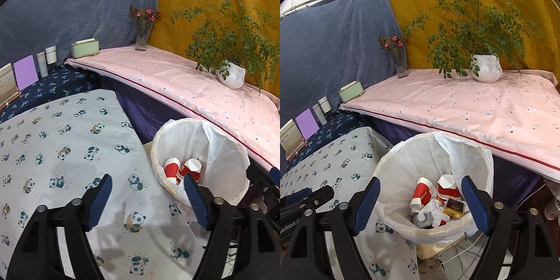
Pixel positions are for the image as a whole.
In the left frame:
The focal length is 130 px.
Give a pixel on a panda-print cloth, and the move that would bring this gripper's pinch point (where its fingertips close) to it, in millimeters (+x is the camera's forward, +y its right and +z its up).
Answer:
(49, 151), offset (128, -219, 9)

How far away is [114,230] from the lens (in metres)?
0.169

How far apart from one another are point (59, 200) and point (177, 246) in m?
0.214

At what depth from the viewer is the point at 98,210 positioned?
80mm

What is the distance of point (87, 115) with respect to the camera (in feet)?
1.144

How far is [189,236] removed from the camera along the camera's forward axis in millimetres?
163

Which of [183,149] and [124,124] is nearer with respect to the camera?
[124,124]

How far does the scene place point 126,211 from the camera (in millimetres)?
191

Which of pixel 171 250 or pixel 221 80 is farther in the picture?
pixel 221 80

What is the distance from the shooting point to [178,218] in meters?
0.184

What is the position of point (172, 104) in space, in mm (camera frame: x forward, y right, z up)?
(388, 99, 109)

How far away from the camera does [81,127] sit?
0.316 metres

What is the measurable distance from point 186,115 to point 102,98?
0.909ft

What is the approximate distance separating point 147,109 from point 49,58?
80.1cm

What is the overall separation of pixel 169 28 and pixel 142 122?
0.813 m

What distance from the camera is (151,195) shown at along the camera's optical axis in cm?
21.1

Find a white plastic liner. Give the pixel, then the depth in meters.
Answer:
(228, 151), 0.311 meters

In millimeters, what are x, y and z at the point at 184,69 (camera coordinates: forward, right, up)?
(610, 233, 378)

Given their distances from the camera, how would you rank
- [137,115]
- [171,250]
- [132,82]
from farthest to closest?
[137,115]
[132,82]
[171,250]
